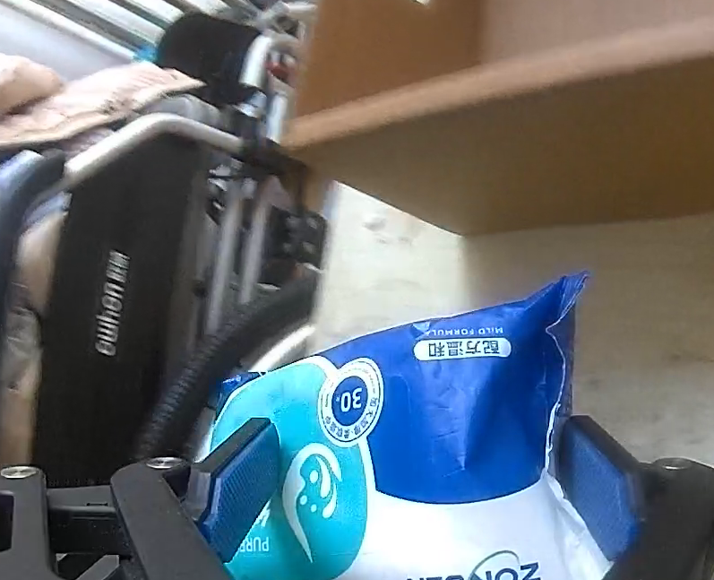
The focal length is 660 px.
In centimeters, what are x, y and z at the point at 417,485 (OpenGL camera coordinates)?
(1.1, -3.5, -11.6)

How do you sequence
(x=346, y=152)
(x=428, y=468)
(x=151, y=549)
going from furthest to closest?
1. (x=346, y=152)
2. (x=428, y=468)
3. (x=151, y=549)

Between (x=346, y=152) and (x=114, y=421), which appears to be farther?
(x=114, y=421)

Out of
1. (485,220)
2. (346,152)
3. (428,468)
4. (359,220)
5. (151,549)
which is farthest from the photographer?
(359,220)

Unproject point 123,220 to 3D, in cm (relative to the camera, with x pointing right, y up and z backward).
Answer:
(-20.5, 5.9, -55.4)

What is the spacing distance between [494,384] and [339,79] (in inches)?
6.72

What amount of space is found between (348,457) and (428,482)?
0.019m

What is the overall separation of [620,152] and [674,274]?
2.89 inches

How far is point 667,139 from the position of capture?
7.27 inches

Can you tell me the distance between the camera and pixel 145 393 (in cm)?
56.4

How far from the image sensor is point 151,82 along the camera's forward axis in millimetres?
790

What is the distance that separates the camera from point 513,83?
0.176 metres

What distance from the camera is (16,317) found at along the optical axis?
0.489 metres

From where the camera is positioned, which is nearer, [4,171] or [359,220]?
[359,220]

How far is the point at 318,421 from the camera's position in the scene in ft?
0.437

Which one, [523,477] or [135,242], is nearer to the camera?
[523,477]

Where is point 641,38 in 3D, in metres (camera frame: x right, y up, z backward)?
(0.071, 0.064, -0.149)

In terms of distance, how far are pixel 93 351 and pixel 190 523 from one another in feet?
1.622

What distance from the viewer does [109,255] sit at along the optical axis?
21.44 inches

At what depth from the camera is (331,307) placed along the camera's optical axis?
14.64 inches

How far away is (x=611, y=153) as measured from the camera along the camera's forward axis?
0.202m

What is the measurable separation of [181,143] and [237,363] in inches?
8.14

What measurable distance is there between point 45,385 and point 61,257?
0.343 ft
